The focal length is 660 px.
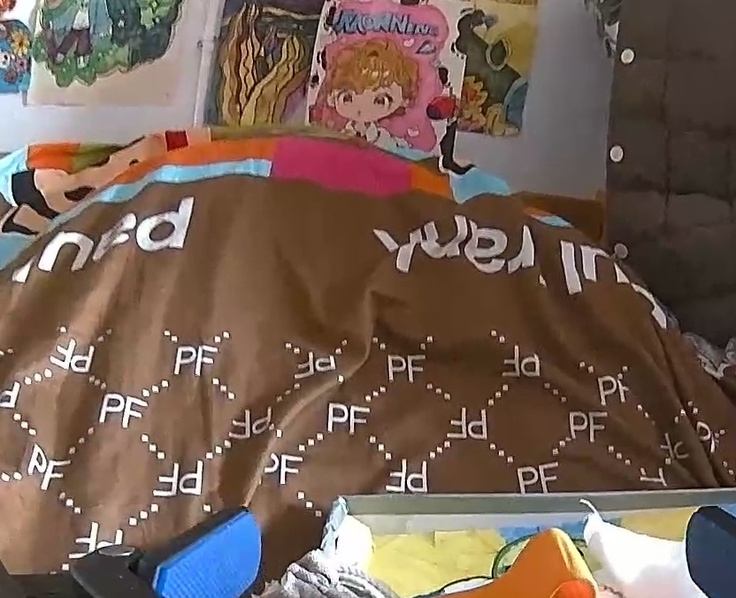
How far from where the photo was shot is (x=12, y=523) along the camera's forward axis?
13.27 inches

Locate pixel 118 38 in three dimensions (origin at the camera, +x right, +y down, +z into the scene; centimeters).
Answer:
(-41.2, -42.0, 95.9)

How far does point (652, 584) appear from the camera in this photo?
0.265 meters

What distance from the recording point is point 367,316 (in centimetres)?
56.1

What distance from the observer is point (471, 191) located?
704 millimetres

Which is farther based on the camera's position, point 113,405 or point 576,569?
point 113,405

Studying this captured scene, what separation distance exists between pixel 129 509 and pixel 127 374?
0.115 metres

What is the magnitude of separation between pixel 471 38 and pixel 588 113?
251 millimetres

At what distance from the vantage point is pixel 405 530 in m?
0.433

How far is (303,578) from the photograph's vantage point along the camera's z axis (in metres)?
0.293

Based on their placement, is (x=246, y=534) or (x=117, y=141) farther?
(x=117, y=141)

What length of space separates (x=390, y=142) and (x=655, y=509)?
2.542 ft

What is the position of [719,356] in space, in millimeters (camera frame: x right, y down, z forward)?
(405, 62, 689)

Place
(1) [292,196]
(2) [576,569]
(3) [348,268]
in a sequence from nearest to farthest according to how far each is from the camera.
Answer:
(2) [576,569] → (3) [348,268] → (1) [292,196]

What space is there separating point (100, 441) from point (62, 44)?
80.3 cm

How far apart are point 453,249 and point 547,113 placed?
57.9 cm

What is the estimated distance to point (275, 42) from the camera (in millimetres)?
999

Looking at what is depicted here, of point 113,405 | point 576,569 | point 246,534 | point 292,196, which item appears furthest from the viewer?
point 292,196

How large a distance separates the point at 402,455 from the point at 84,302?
28.8 centimetres

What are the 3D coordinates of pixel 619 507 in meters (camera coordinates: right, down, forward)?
(0.180, 0.151, 0.438)

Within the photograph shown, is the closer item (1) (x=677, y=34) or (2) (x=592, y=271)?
(2) (x=592, y=271)

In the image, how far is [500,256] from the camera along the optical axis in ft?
2.078

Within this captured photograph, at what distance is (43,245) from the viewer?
0.593m
